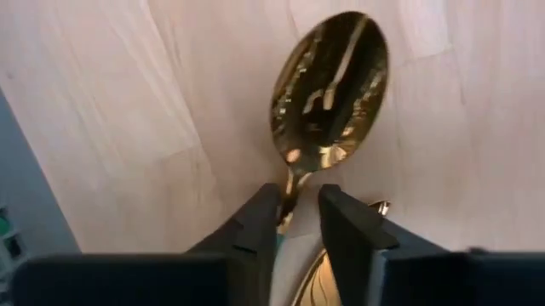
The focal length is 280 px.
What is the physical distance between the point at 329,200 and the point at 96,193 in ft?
0.316

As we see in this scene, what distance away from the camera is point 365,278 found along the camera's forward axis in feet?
0.219

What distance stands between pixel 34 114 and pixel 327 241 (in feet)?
0.410

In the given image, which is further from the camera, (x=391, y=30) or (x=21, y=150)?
(x=21, y=150)

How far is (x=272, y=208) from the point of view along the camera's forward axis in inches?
3.30

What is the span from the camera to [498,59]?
8.6 centimetres

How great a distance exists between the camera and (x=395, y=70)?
0.091 metres

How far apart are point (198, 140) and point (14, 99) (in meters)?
0.078

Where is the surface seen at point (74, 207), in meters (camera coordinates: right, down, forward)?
(-0.085, 0.024, 0.121)

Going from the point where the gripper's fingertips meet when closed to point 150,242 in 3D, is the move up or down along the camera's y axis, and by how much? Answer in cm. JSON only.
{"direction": "down", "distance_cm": 2.1}

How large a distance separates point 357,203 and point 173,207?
73 mm

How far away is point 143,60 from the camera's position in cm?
10.1

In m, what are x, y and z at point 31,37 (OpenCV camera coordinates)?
(-0.090, -0.043, 0.104)

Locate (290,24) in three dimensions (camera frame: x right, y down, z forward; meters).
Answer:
(0.007, -0.042, 0.091)

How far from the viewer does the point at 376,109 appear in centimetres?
8.6

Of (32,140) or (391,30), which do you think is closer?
(391,30)

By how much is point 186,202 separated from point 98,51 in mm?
66

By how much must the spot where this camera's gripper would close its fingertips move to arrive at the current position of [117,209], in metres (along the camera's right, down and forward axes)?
(-0.075, 0.006, 0.009)

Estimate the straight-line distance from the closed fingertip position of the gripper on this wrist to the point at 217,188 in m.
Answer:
0.031

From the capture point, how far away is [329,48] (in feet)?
0.266

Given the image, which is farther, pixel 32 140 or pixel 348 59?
pixel 32 140

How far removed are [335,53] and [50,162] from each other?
0.400 feet

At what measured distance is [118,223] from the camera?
12.0 cm

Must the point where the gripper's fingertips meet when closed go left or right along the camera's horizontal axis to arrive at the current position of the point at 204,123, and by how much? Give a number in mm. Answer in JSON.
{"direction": "left", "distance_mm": 35}

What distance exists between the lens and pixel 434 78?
0.090 meters
